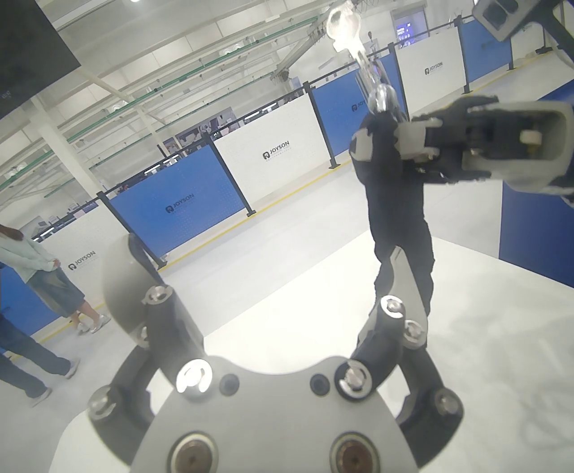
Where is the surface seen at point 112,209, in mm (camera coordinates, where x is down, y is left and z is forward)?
(-340, 2060, 2587)

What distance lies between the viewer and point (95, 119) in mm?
3907

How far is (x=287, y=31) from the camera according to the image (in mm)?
4757

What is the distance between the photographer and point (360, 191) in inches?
88.72

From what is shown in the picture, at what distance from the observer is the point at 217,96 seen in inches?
194.53

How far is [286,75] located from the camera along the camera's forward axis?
16.785 feet

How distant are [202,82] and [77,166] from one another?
11.583ft

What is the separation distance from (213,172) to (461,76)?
4275 mm

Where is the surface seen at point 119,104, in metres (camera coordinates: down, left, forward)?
(-2.614, 3.142, 4.027)

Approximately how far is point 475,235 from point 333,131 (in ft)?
8.031

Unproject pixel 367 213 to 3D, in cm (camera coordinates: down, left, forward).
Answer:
(-19.9, -76.2, 185.1)

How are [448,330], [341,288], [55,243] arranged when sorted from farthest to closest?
[55,243] → [341,288] → [448,330]

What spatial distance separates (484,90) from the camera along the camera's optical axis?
3.104 metres

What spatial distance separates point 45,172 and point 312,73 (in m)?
6.130

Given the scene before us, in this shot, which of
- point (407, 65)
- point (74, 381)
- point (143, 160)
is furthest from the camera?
point (143, 160)

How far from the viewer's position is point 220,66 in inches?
184.98

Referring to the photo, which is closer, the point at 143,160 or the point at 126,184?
the point at 126,184

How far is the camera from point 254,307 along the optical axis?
1.778ft

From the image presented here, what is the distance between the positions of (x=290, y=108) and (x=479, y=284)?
301.3cm

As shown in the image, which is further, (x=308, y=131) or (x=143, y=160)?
(x=143, y=160)

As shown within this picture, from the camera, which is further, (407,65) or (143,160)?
(143,160)

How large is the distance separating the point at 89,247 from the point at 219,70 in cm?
458.0

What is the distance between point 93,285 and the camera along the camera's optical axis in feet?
9.234
